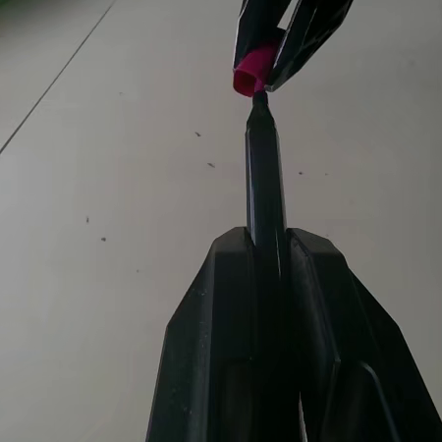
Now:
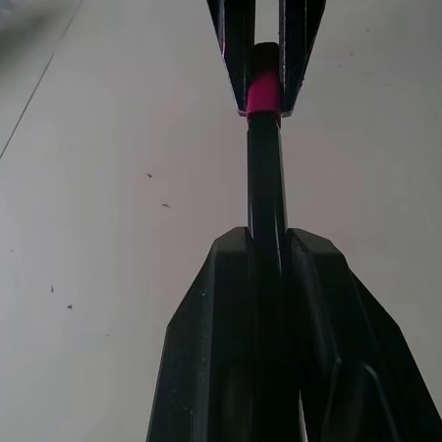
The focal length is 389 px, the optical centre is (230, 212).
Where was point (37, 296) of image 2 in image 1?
[69, 223]
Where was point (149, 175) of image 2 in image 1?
[195, 134]
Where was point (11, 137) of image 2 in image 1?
[60, 72]
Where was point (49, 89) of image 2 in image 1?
[104, 35]
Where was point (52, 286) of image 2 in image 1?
[85, 217]
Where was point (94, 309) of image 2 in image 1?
[124, 246]
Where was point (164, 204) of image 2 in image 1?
[206, 164]
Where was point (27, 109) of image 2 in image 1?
[80, 49]
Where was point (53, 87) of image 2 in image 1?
[108, 34]
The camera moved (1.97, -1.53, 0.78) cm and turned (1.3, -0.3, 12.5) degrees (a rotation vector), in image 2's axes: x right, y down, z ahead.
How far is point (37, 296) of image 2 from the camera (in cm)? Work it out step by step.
In image 1: (69, 223)
Lens distortion: small
With the camera's turn undone = (69, 223) rotated by (-1.3, 0.3, -12.5) degrees = (78, 266)
Disparity in x = 78 - 37 = 41 px
Pixels from centre = 78 - 230 = -152 px
Depth = (focal length × move right - pixels from centre × move ahead) / disparity = (389 × 1.97 - (-152) × 0.78) / 41 = (766.33 - (-118.56)) / 41 = 884.89 / 41 = 21.6 cm
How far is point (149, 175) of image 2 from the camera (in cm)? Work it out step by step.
In image 1: (195, 134)
Lens distortion: small
With the camera's turn undone = (195, 134) rotated by (-1.3, 0.3, -12.5) degrees = (182, 152)
Disparity in x = 182 - 149 = 33 px
Pixels from centre = 182 - 230 = -48 px
Depth = (focal length × move right - pixels from centre × move ahead) / disparity = (389 × 1.97 - (-48) × 0.78) / 33 = (766.33 - (-37.44)) / 33 = 803.77 / 33 = 24.4 cm
